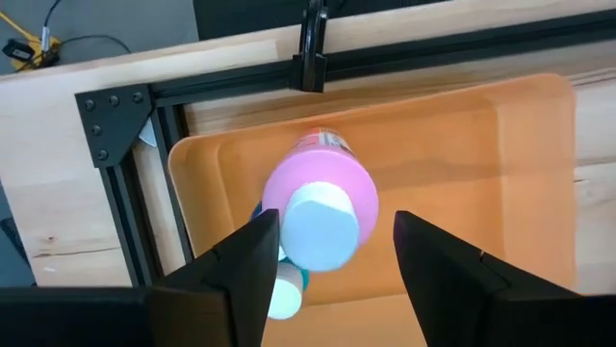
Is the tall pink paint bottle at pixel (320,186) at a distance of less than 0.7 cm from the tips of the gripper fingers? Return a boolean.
False
